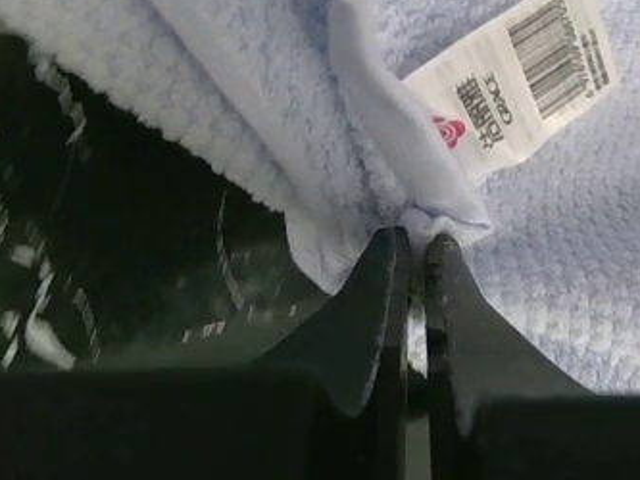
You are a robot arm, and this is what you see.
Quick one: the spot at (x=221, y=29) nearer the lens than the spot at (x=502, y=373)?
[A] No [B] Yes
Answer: [A]
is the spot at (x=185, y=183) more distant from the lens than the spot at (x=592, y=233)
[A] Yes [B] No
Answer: [B]
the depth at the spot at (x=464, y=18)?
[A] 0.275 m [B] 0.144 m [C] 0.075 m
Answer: [B]
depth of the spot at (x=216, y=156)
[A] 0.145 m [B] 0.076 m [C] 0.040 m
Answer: [A]
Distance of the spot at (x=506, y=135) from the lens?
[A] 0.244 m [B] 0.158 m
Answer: [B]
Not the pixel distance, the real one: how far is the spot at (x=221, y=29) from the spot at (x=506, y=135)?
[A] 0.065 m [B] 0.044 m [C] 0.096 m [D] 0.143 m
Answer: [A]
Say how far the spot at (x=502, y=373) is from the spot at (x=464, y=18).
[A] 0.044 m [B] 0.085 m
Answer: [B]
